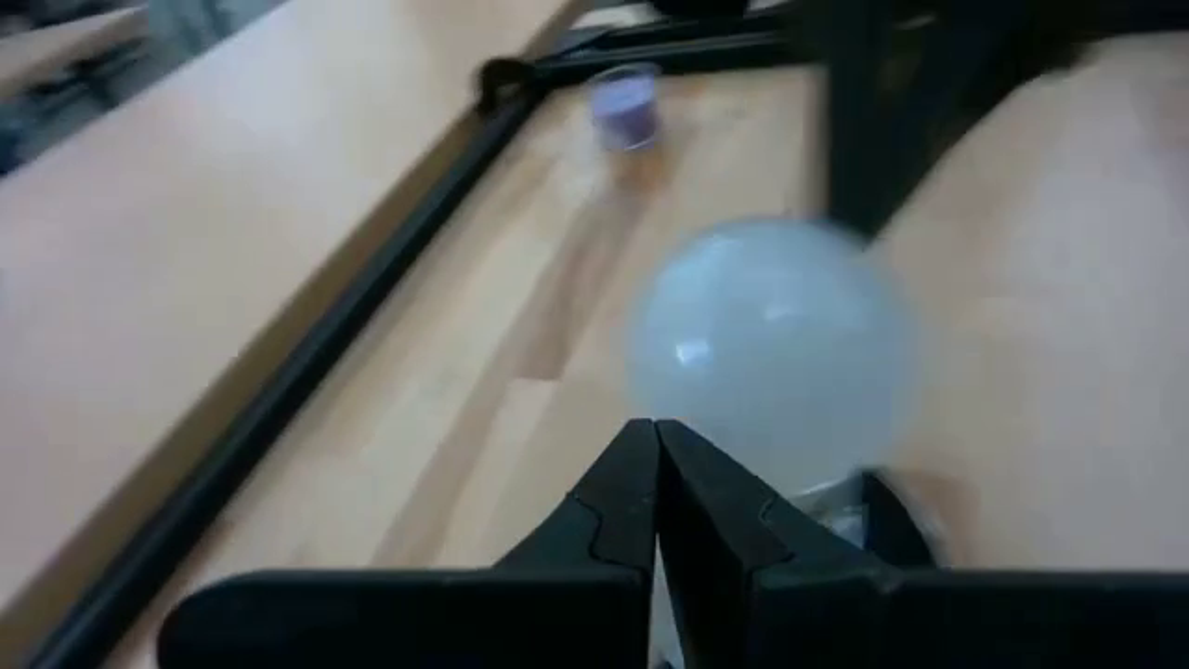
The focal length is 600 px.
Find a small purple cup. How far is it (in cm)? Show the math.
Position in the image: (625, 103)
Edge pixels: (589, 106), (656, 106)
Size in pixels = 656 - 589 = 67 px
True size ≈ 4.9 cm
Distance from the camera = focal length · true size / size in pixels = 600 · 4.9 / 67 = 43.9 cm
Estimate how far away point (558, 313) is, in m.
0.344
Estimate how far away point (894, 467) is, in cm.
23.2
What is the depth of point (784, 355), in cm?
10.9
